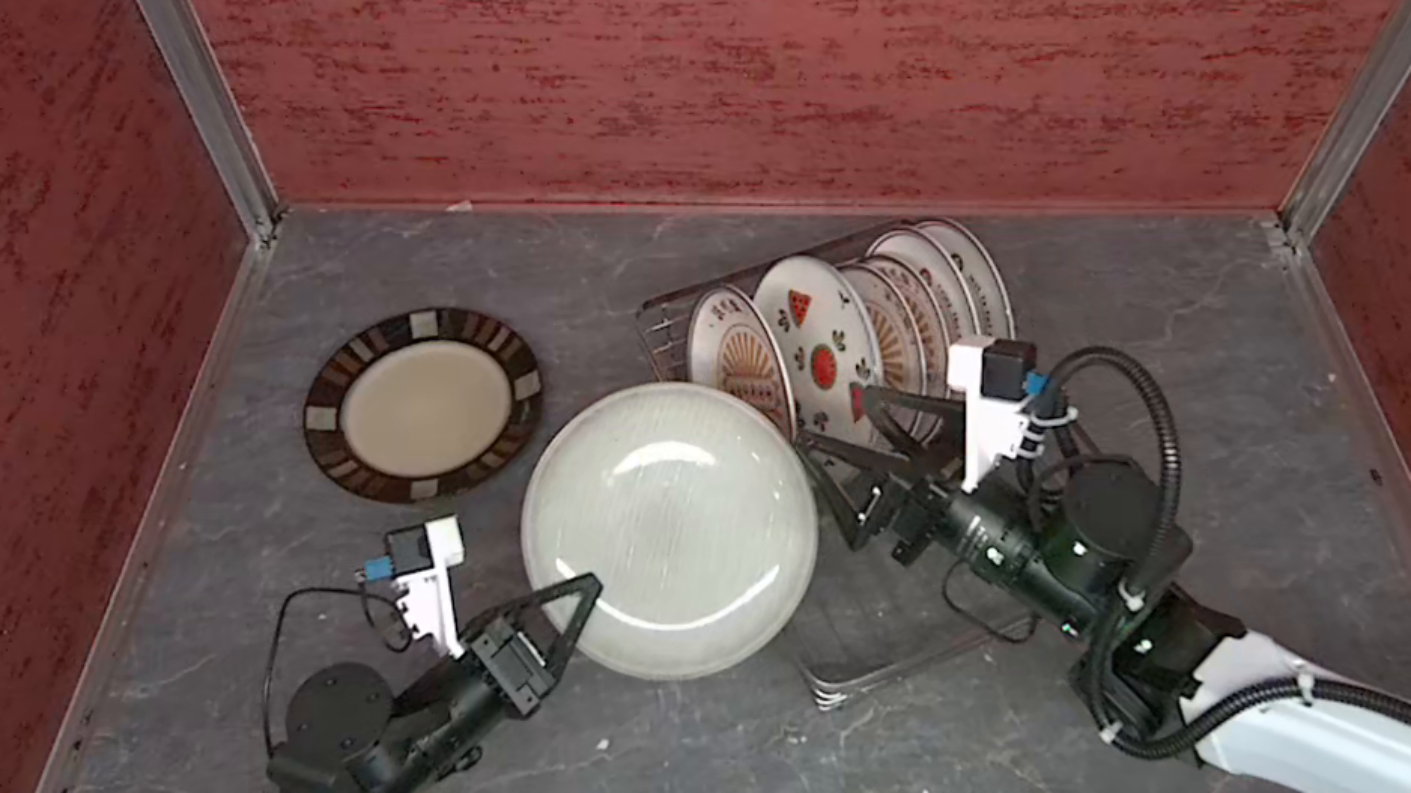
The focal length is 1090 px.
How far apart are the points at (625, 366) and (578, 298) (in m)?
0.10
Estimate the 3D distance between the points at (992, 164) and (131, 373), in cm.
91.5
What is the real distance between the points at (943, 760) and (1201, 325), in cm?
56.2
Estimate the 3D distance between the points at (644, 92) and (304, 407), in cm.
46.5
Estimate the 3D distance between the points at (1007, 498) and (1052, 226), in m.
0.65
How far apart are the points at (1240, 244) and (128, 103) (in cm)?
116.8
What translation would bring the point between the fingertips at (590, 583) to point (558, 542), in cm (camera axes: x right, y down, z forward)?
-2.1, -3.1, -0.9
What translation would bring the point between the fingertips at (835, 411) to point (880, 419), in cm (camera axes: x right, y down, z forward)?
3.6, 0.9, 3.8
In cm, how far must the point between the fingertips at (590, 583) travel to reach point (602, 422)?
11.6
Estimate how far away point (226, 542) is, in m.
0.98
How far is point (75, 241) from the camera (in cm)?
93.9
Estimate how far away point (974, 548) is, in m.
0.67
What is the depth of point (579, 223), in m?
1.24
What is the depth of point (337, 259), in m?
1.20
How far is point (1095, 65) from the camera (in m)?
1.13
